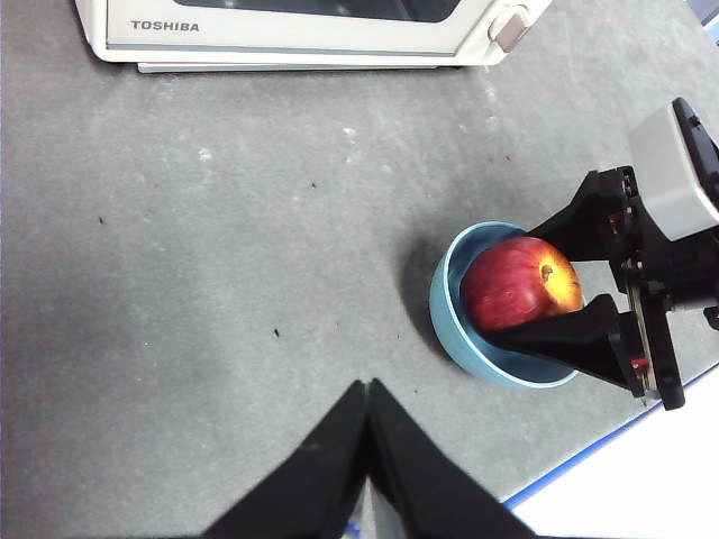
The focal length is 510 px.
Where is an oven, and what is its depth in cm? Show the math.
Location: (303, 29)
Endpoints: (84, 36), (522, 36)
Size in the image = 522 - 84 = 438 px
Real size ≈ 34.3 cm
Distance = focal length × real size / size in the image = 510 × 34.3 / 438 = 39.9 cm
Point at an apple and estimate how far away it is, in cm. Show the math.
Location: (517, 281)
Endpoints: (461, 295), (572, 266)
Size in the image = √((572 - 461)² + (295 - 266)²) = 115 px
Real size ≈ 7.6 cm
Distance = focal length × real size / size in the image = 510 × 7.6 / 115 = 33.7 cm
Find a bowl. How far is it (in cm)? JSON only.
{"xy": [451, 326], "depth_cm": 33.6}
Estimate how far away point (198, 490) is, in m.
0.273
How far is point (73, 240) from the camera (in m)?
0.299
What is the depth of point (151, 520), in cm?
25.8
